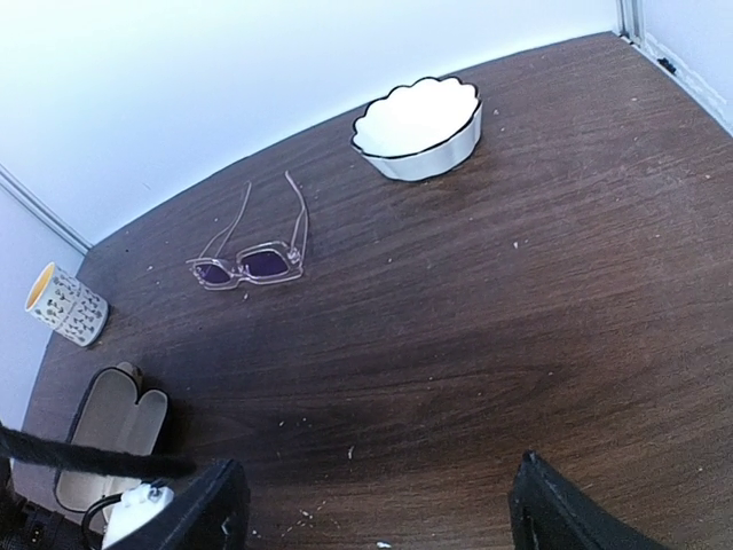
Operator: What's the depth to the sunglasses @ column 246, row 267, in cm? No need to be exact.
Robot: 37 cm
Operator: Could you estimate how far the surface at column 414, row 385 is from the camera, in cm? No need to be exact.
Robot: 26 cm
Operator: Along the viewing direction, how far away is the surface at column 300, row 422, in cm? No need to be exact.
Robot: 28 cm
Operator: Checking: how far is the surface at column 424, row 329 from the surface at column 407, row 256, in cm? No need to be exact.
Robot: 7 cm
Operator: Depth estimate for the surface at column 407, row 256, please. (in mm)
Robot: 328 mm
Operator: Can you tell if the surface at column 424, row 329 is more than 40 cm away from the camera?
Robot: No
